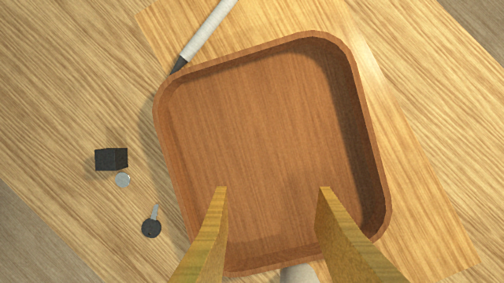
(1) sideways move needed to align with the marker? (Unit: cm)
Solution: The side offset from the fingertips to the marker works out to 6.4 centimetres left.
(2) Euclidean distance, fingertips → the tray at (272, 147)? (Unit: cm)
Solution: Measured from the fingertips, the tray is 17.5 centimetres away.
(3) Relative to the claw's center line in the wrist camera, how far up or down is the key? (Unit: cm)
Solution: In the wrist camera image, the vertical offset of the key from the gripper's pointing line is 14.4 centimetres down.
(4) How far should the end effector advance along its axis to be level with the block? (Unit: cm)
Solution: Depth-wise, along the approach, the block lies in front of the fingers by 15.8 centimetres.
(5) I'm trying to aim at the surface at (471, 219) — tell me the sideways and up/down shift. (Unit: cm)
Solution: Before approaching the surface at (471, 219), the arm must first move 25.3 centimetres right and 11.9 centimetres down.
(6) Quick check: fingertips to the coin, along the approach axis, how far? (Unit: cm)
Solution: For the fingertips to be even with the coin, the arm must advance 17.2 centimetres.
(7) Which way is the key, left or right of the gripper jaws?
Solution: To reach the key, the hand has to go left.
